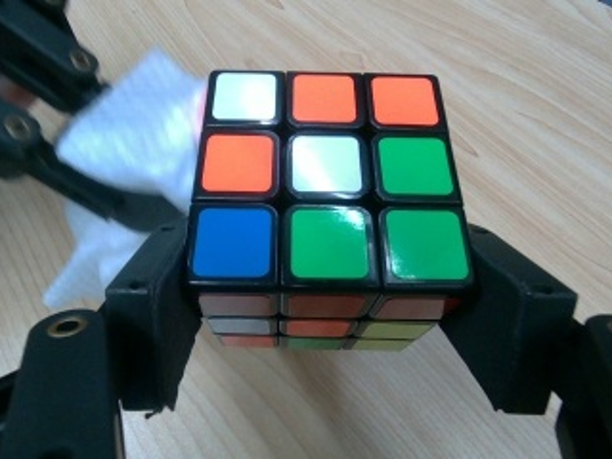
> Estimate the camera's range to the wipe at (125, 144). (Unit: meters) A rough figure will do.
0.10 meters
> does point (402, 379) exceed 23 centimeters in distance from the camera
No
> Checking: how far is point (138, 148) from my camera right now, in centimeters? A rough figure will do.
10 centimeters
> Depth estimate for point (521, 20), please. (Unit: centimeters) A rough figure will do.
31 centimeters
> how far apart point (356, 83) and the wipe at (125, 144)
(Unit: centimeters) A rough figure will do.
6 centimeters
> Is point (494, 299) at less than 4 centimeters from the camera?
No
